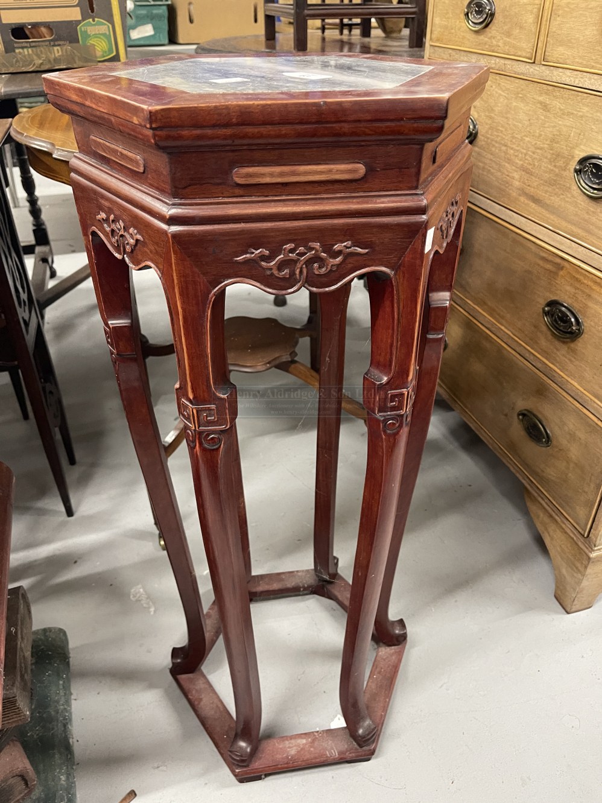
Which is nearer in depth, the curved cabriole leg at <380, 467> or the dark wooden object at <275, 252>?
Closer: the dark wooden object
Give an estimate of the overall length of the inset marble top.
I make the inset marble top about 35.5 cm.
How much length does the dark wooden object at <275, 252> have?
around 76.2 cm
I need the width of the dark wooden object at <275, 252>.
36.6 cm or so.
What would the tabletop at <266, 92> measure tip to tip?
I make the tabletop at <266, 92> about 44.0 cm.
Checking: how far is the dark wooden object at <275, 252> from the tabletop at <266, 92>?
I'd say 15.6 cm.
